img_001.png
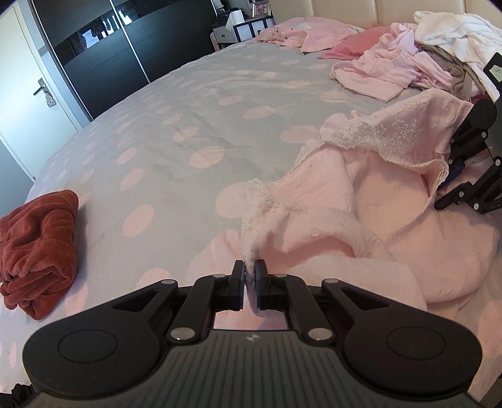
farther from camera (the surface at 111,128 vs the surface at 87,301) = surface at 111,128
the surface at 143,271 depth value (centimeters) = 29.8
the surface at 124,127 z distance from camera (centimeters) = 75.5
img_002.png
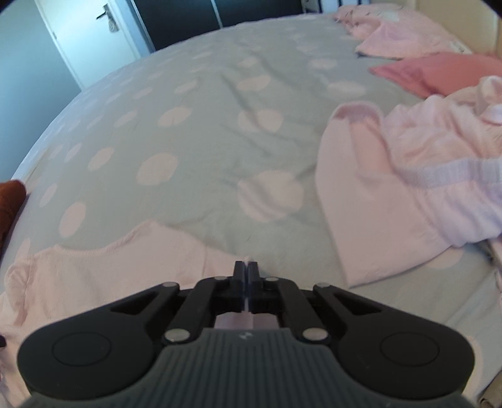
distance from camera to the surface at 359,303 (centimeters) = 7.2
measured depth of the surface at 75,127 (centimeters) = 61.9
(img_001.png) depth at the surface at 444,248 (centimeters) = 19.0
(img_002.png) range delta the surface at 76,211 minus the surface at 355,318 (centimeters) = 26.6
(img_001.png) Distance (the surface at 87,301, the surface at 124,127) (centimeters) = 69.5
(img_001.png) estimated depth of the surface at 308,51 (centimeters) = 79.3
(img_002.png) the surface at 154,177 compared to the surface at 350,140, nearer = surface at 350,140
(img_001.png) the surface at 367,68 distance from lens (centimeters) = 49.4
